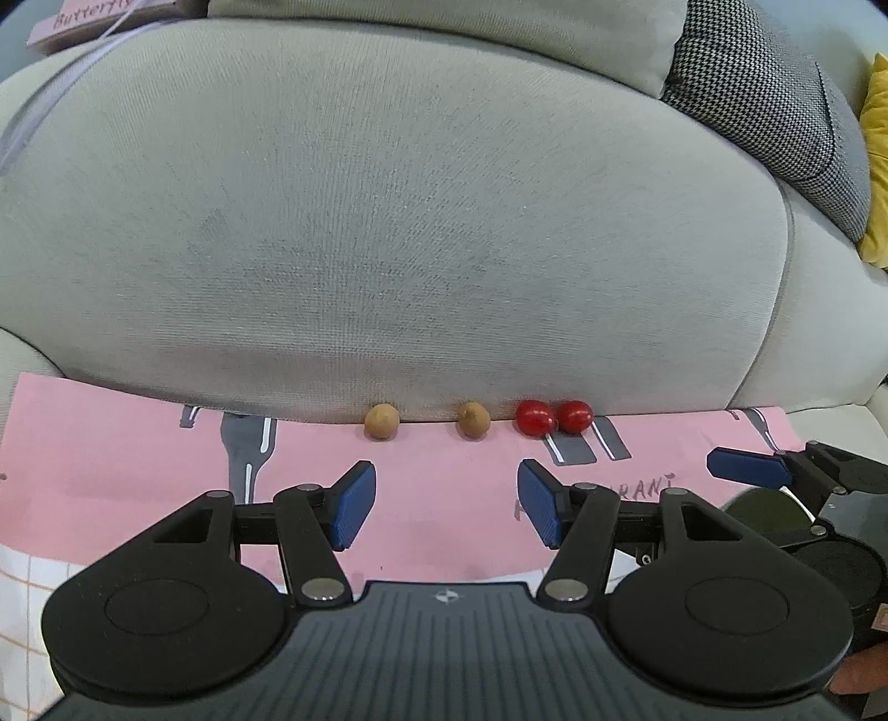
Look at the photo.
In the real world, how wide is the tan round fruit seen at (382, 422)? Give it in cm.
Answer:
2.8 centimetres
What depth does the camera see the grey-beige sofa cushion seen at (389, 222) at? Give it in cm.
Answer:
25.2 centimetres
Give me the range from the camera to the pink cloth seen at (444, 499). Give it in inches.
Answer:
11.1 inches
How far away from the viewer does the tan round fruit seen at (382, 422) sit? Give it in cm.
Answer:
30.9 centimetres
